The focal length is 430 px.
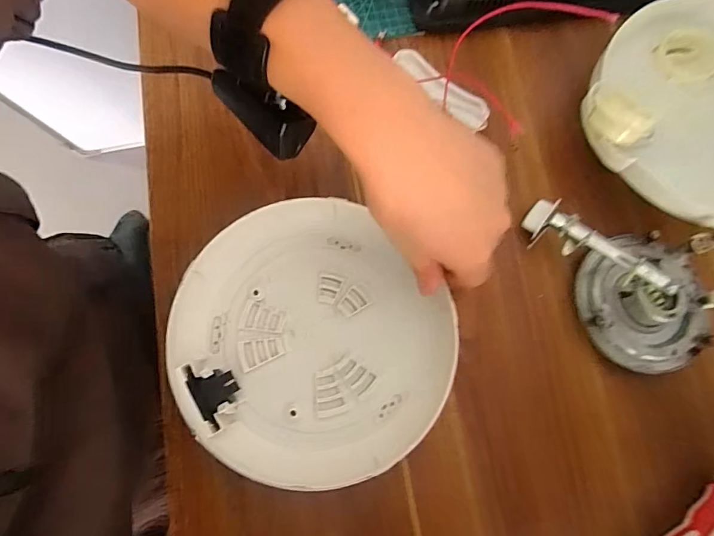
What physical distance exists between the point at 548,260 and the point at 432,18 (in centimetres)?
25.1

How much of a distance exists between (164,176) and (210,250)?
9.9 cm

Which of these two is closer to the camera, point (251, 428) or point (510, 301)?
point (251, 428)

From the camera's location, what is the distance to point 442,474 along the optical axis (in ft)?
1.08

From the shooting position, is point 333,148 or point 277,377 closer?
point 277,377

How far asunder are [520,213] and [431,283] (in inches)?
4.67

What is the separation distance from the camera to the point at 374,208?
253 millimetres

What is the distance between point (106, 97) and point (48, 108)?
0.14m

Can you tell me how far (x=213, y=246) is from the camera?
32.3 centimetres

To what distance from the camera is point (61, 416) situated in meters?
0.26

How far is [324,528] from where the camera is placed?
1.059 ft

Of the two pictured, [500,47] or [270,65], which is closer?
[270,65]

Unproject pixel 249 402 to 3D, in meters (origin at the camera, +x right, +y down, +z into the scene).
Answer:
(-0.081, 0.101, 0.324)

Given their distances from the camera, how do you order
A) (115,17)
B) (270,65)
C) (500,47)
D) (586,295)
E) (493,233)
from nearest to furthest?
(270,65), (493,233), (115,17), (586,295), (500,47)

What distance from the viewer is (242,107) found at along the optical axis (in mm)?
283

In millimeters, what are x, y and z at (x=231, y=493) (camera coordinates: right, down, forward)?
(-94, 168, 323)

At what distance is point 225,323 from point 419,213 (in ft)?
0.60

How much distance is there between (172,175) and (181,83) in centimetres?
8.4

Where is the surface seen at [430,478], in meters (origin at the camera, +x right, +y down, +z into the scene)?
(0.056, 0.160, 0.329)

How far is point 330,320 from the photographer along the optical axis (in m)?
0.34

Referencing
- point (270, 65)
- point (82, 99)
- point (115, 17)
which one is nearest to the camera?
point (270, 65)

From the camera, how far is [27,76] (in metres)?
1.02

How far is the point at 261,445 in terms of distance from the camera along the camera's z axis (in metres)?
0.31
